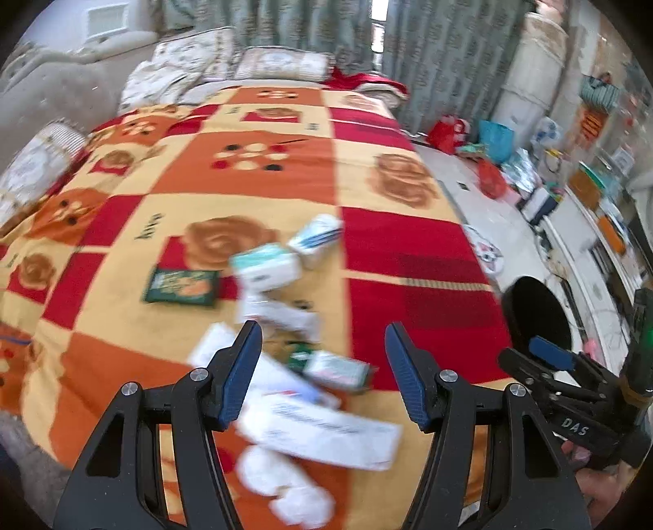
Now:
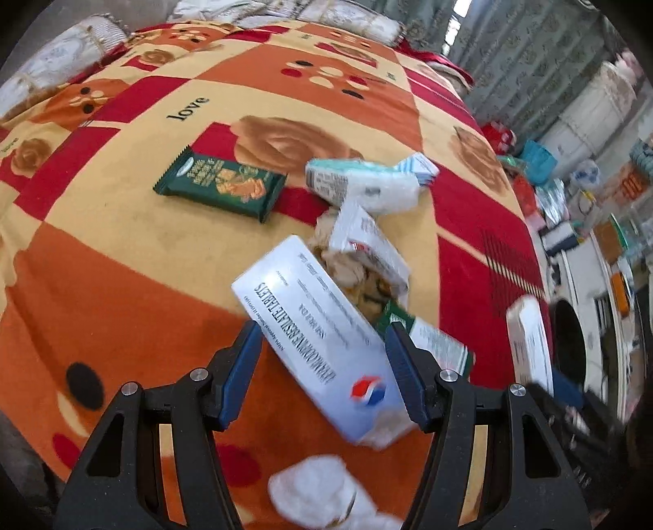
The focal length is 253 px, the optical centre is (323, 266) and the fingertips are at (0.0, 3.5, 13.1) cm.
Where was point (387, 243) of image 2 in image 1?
[282, 308]
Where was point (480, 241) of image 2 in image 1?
[395, 265]
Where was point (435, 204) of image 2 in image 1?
[345, 250]
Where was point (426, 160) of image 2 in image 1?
[327, 217]
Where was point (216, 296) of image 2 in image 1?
[192, 359]
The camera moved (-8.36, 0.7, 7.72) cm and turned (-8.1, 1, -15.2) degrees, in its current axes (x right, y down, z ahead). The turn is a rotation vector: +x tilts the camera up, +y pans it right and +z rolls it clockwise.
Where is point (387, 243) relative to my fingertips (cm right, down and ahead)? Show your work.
In image 1: (282, 308)
Lens distortion: small
Corrected for the turn = (282, 308) rotated by (8.1, -1, 15.2) degrees = (273, 260)
Disparity in x = 273 − 387 = -114 px
Pixels from centre = 273 − 323 = -50 px
Depth = (focal length × move right − pixels from centre × move ahead) ÷ disparity = (253 × (-8.36) − (-50) × 7.72) ÷ (-114) = (-2115.08 − (-386)) ÷ (-114) = -1729.08 ÷ (-114) = 15.2 cm
Right of the camera = (x − centre x) × depth ÷ focal length = (387 − 323) × 15.2 ÷ 253 = 3.8 cm
Down from the camera = (y − centre y) × depth ÷ focal length = (243 − 266) × 15.2 ÷ 253 = -1.4 cm
Offset = (right, down, depth) − fingertips = (3.8, -1.4, 15.2) − (0.0, 3.5, 13.1) = (3.8, -4.9, 2.1) cm
Is that point where the fingertips would close? no
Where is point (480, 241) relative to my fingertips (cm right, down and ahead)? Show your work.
In image 1: (395, 265)
Lens distortion: too large to triangulate
Depth by eye ≈ 23.7 cm
Right of the camera ≈ 17.3 cm
Down from the camera ≈ -2.8 cm
Offset = (right, down, depth) − fingertips = (17.3, -2.8, 23.7) − (0.0, 3.5, 13.1) = (17.3, -6.3, 10.6) cm
Is that point where the fingertips would close? no
